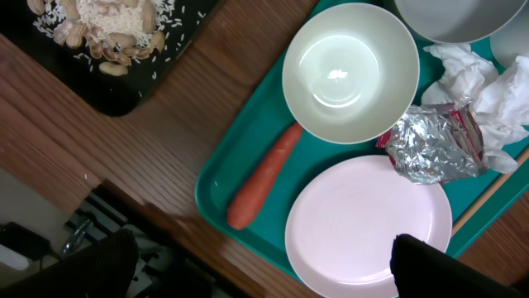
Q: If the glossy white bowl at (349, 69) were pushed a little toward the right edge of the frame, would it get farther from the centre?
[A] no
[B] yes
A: B
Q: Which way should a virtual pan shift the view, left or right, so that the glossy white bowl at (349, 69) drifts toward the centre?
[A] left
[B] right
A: B
